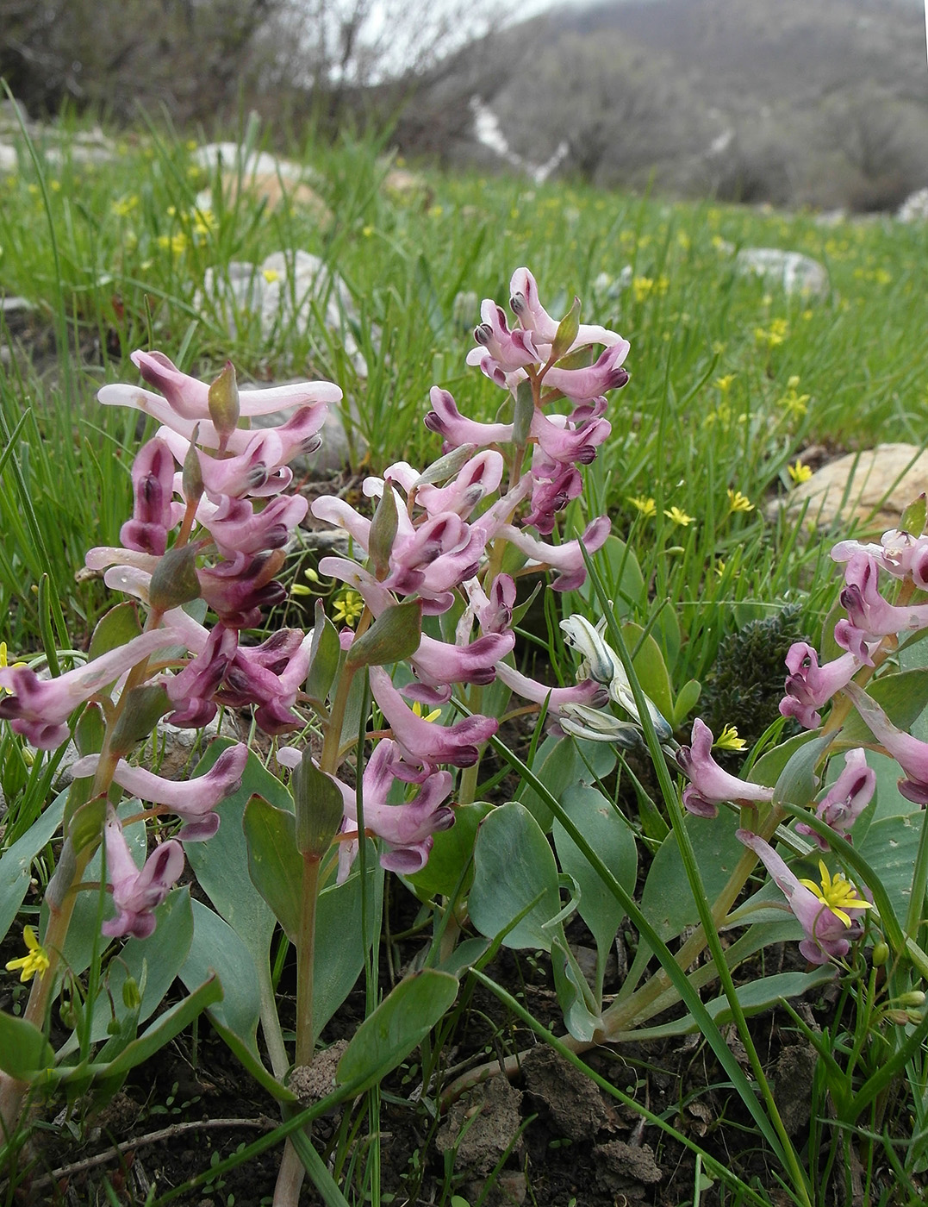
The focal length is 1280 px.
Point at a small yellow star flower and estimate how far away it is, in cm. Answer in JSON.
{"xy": [837, 893], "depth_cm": 20.1}
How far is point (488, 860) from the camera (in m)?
0.216
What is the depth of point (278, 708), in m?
0.180
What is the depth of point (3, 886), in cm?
20.5
